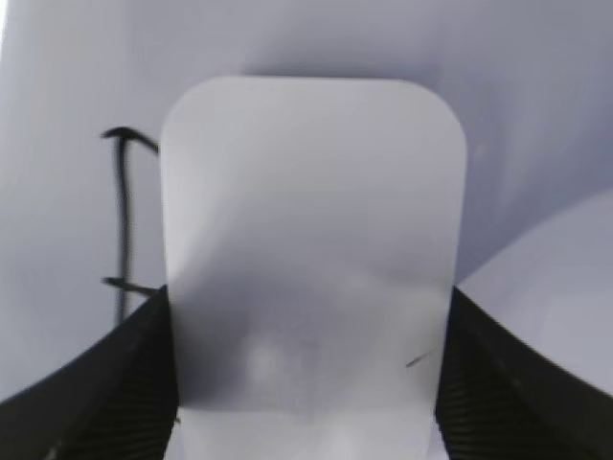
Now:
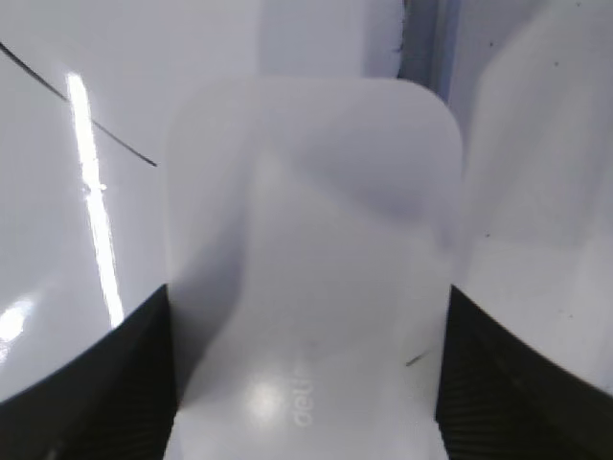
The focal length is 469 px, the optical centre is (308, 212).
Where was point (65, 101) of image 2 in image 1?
out of view
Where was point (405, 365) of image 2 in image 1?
moved
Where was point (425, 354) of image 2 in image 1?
moved
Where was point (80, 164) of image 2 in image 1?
out of view
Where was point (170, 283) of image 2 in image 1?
moved
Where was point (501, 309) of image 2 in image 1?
out of view
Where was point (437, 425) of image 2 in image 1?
on the gripper
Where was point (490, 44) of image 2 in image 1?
out of view
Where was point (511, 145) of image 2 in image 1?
out of view
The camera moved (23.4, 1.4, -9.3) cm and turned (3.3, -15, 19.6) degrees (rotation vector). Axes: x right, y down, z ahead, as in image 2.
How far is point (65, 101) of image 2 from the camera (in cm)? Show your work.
Match in image 1: out of view, so can't triangulate
Depth by eye ≈ 18.5 cm
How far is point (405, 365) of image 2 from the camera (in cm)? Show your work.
Match in image 1: it moved, so can't triangulate
Depth by eye ≈ 10.6 cm
